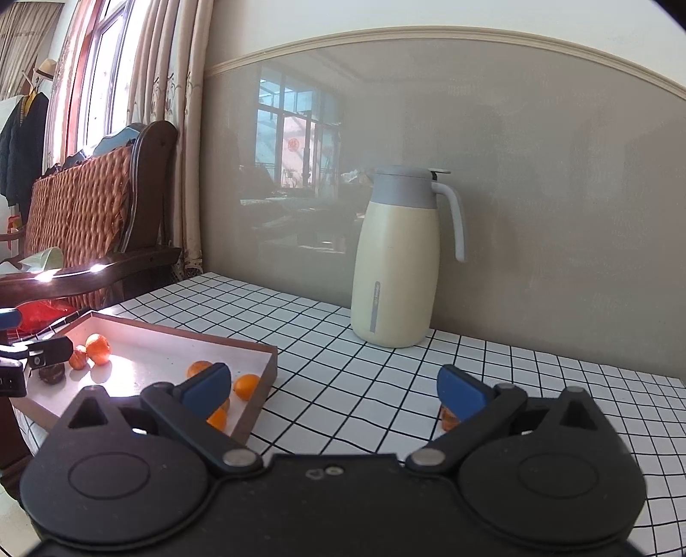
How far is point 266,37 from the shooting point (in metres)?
0.579

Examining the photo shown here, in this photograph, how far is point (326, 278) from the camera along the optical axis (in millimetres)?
660

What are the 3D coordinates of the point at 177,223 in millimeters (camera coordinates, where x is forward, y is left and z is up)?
(754, 411, 177)

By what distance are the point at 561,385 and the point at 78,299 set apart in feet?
3.747

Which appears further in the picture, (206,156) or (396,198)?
(206,156)

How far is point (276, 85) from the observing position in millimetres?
592

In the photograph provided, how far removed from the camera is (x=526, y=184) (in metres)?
0.439

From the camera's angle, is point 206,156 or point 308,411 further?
point 206,156

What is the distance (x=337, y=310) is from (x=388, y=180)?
27.1 cm

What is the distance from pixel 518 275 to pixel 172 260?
0.767m

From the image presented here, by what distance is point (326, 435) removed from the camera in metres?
0.305

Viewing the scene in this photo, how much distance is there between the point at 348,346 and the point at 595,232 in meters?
0.462

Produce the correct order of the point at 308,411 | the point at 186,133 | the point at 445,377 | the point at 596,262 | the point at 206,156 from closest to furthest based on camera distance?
1. the point at 445,377
2. the point at 308,411
3. the point at 596,262
4. the point at 186,133
5. the point at 206,156

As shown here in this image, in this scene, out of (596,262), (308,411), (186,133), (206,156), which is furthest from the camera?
(206,156)

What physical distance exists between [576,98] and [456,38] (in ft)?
0.772

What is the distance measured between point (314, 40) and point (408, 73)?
0.227m

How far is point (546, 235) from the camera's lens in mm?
445

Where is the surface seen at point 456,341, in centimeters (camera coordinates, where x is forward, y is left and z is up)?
(50.7, -20.4, -8.4)

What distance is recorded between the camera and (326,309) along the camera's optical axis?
23.86 inches

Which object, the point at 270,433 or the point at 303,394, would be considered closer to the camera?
the point at 270,433

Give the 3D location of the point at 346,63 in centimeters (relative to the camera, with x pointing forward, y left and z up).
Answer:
(51.4, -2.3, 44.8)

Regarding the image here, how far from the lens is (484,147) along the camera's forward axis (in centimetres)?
45.5

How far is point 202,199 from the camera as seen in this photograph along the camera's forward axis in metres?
0.773
